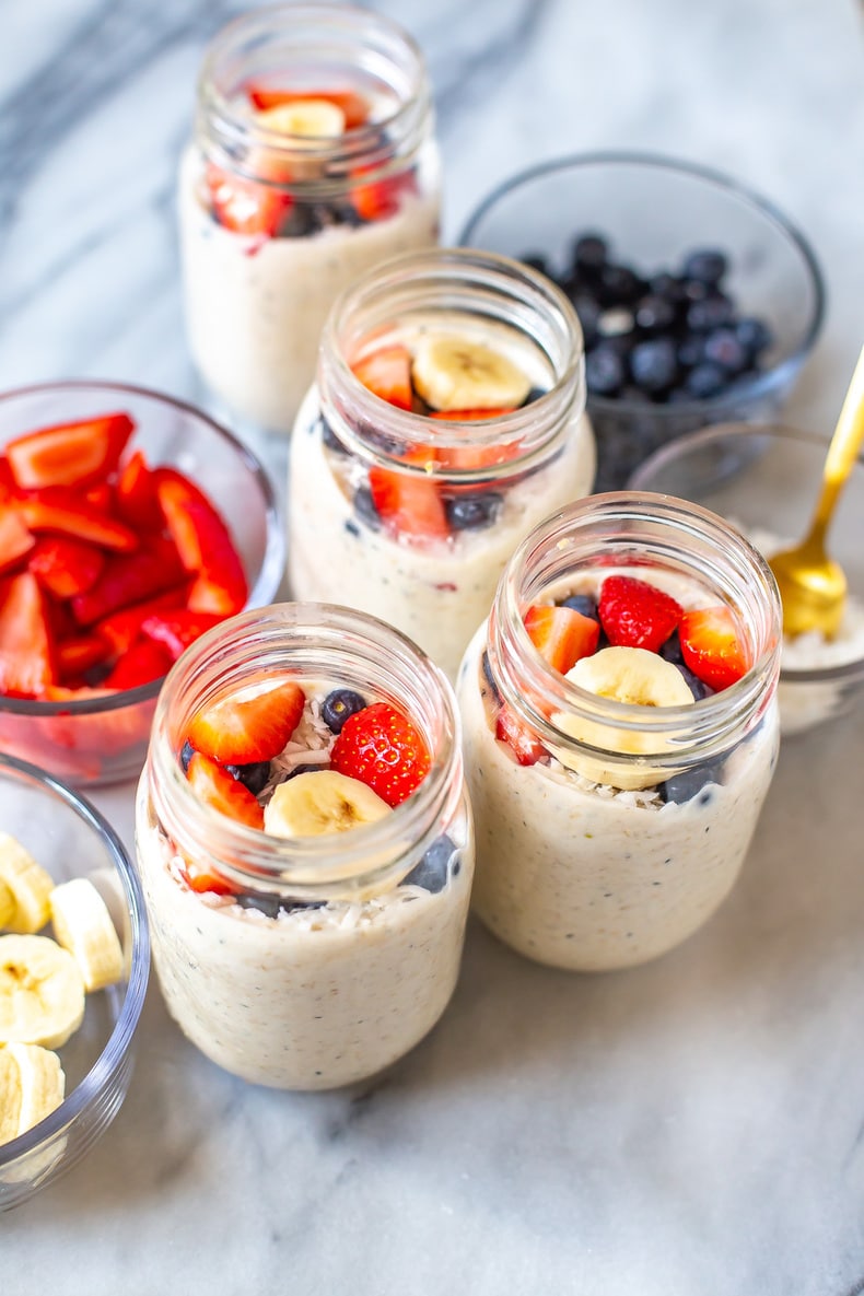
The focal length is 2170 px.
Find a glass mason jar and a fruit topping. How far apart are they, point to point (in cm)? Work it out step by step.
Glass mason jar: pixel (307, 899), depth ≈ 52.2 cm
Fruit topping: pixel (382, 751), depth ≈ 55.1 cm
Difference across the image ≈ 3.8 cm
Depth difference = 55.1 - 52.2 = 2.9 cm
Distance = √(difference across the image² + depth difference²) = √(3.8² + 2.9²) = 4.8 cm
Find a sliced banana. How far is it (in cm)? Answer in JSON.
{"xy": [620, 687], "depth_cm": 54.8}
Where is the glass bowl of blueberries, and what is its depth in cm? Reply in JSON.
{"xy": [662, 291], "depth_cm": 77.0}
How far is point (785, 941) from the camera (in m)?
0.654
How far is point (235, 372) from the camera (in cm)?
73.3
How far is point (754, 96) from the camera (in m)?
0.886
